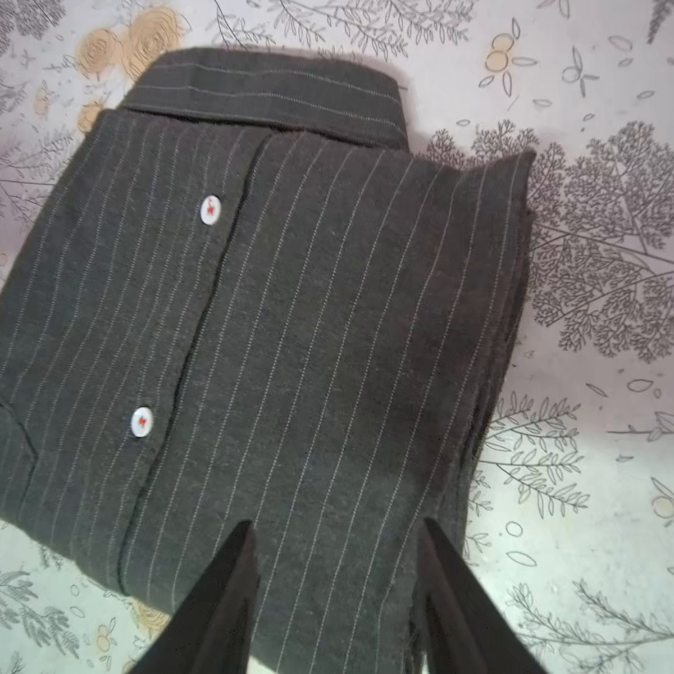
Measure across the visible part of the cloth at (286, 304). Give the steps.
Physical size ≈ 23.8 cm
Opposite edges: (142, 600), (395, 84)
Size in the image = √((395 − 142)² + (600 − 84)²) = 575 px
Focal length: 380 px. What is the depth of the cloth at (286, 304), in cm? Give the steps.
Distance from the camera = focal length × physical size ÷ size in the image = 380 × 23.8 ÷ 575 = 15.7 cm
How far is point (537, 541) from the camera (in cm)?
16.0
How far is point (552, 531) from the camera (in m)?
0.158
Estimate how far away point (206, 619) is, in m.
0.064
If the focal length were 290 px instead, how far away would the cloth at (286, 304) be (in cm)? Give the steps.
Distance from the camera = focal length × physical size ÷ size in the image = 290 × 23.8 ÷ 575 = 12.0 cm
